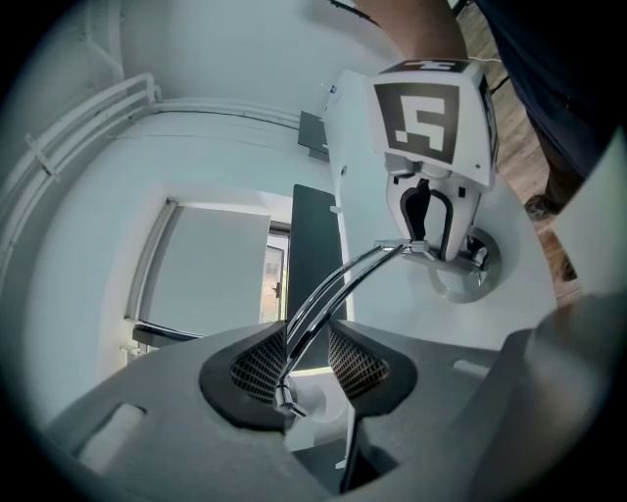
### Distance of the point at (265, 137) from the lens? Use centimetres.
100.2 centimeters, roughly.

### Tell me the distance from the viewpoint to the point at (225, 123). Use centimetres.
It's about 95.1 centimeters away.

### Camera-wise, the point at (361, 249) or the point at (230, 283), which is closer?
The point at (361, 249) is the nearer one.

